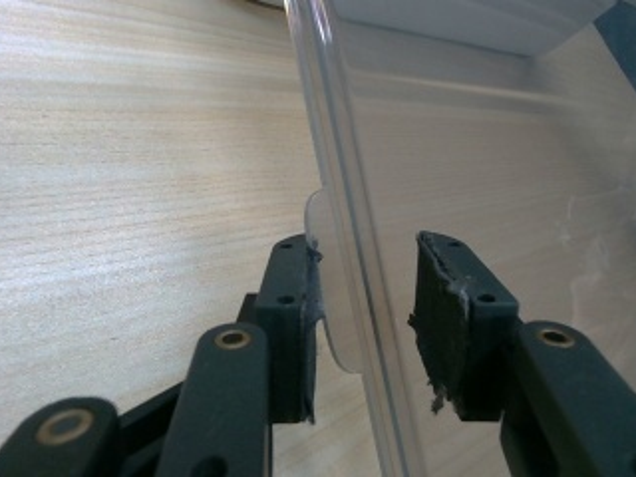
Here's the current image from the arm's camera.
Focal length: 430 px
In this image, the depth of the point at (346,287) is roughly 9.3 cm.
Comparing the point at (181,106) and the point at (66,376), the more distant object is the point at (181,106).
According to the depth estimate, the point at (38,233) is 10.5 cm from the camera.
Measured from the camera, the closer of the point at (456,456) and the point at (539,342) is the point at (539,342).
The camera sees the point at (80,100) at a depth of 12.4 cm.
